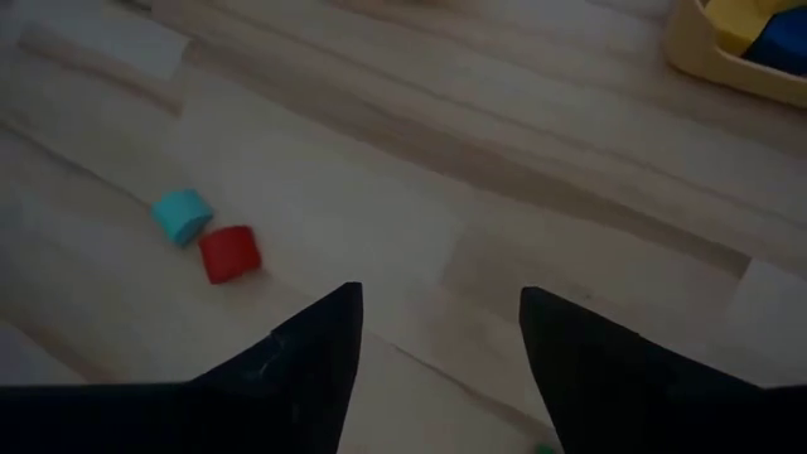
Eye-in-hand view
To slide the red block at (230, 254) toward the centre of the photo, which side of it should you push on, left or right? left
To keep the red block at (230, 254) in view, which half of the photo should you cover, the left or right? right
